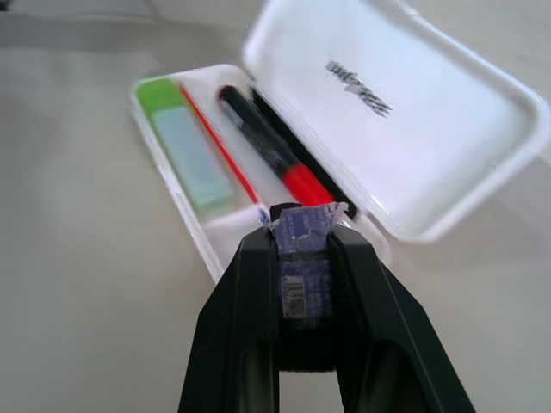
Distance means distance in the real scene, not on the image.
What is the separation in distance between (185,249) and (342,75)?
135 millimetres

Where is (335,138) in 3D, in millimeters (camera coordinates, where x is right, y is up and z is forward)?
(40, 43, 212)

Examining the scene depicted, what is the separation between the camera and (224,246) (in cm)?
18.2

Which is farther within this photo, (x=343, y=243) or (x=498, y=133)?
(x=498, y=133)

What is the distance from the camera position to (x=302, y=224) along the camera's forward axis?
8.5cm

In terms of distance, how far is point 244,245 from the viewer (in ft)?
0.258

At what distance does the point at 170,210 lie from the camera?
0.198 meters

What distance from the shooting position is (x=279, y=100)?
235 millimetres

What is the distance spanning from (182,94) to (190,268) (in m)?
0.124

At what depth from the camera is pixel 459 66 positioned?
0.157m

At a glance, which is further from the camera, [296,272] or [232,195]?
[232,195]

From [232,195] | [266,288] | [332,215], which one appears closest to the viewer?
[266,288]

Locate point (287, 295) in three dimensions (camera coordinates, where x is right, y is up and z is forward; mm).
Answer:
(4, -19, 73)

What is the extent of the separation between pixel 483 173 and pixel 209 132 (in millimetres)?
155

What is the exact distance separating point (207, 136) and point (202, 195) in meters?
0.045

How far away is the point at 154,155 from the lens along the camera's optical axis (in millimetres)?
210

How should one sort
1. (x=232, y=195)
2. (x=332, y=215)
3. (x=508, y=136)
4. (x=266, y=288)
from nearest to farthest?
(x=266, y=288)
(x=332, y=215)
(x=508, y=136)
(x=232, y=195)

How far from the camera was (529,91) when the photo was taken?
14.1 centimetres

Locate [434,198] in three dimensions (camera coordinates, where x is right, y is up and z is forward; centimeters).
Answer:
(8.3, 0.4, 17.2)

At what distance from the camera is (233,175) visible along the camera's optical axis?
206mm

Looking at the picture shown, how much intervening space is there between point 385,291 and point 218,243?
0.131 m

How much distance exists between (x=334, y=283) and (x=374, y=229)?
5.19 inches

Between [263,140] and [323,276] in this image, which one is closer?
[323,276]
